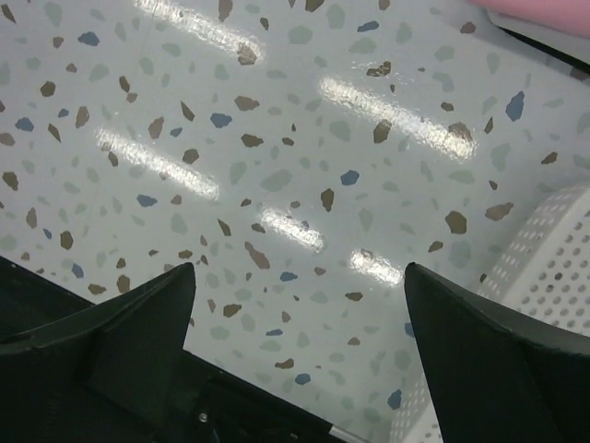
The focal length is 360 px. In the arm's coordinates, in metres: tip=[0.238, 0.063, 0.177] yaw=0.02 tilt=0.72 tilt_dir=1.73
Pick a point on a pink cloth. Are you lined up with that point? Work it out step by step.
Pink cloth: pixel (568, 16)
Going straight down, the gripper lands at: (325, 216)
Error right in the picture: about 0.152 m
Error up in the picture: about 0.134 m
Picture right, in the arm's axes = (cos(yaw), sin(yaw)) = (cos(0.02), sin(0.02)) = (1.000, 0.020)
Picture up, in the arm's axes = (-sin(yaw), cos(yaw)) = (-0.020, 1.000)
Move = error right * picture right + error up * picture up = 0.152 * (1.000, 0.020) + 0.134 * (-0.020, 1.000) = (0.149, 0.137) m
Goal = tip + move = (0.238, 0.063) + (0.149, 0.137) = (0.387, 0.200) m
Length of the move = sqrt(0.149^2 + 0.137^2) = 0.202 m
Lined up (within 0.02 m)? 0.202 >= 0.02, so no
